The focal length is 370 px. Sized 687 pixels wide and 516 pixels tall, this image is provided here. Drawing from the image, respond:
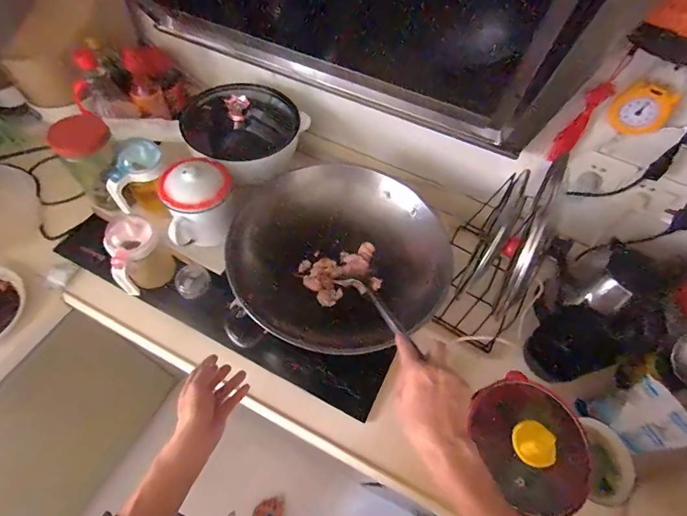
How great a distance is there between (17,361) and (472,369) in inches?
31.92

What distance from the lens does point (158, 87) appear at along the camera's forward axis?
821 millimetres

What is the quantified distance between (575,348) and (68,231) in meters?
1.002

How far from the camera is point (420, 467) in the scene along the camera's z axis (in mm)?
561

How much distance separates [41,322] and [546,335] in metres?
0.924

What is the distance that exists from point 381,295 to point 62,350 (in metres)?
0.612

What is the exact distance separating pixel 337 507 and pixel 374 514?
0.113 m

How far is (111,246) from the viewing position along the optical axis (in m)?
0.615

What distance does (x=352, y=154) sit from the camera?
85.6cm

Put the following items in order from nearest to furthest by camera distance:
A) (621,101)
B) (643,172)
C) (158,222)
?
(621,101) < (643,172) < (158,222)

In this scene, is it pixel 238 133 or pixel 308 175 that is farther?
pixel 238 133

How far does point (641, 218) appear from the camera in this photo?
63.6 cm

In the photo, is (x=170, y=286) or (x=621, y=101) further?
(x=170, y=286)

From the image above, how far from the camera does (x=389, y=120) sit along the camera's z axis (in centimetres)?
83.6

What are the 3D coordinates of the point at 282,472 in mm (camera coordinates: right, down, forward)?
(-181, 642, 1111)

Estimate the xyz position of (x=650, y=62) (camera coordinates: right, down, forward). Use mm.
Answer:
(403, -257, 488)

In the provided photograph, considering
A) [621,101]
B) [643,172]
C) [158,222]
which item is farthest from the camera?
[158,222]

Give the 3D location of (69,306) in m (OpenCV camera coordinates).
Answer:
(-0.515, 0.092, 0.699)

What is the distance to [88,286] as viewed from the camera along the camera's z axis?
71.5 cm

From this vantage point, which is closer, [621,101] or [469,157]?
[621,101]

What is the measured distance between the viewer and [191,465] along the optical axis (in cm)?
43.0

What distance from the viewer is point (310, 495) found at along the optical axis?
3.662ft

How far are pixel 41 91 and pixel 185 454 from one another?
0.873 m
